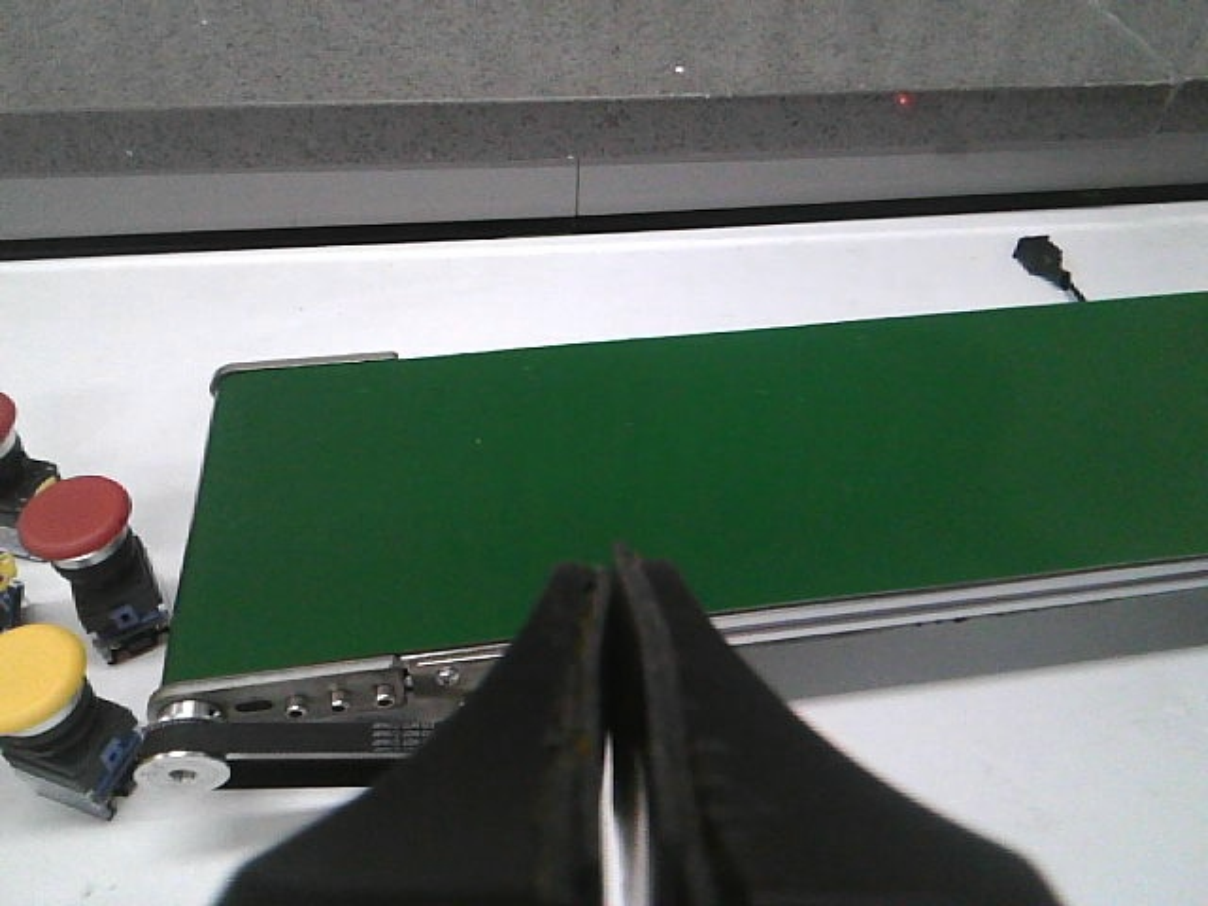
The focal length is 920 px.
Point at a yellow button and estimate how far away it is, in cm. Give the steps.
Pixel: (44, 659)
Edges: (43, 625), (43, 721)
Size in the image = 721 - 625 = 96 px
Physical size ≈ 3.3 cm
Depth = focal length * physical size / size in the image = 920 * 3.3 / 96 = 31.6 cm
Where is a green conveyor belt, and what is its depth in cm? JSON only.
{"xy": [391, 504], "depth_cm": 36.0}
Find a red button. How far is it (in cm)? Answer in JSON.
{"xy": [78, 514], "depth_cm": 34.5}
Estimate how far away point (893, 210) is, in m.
0.63
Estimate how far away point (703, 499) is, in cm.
36.7
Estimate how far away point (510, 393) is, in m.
0.41
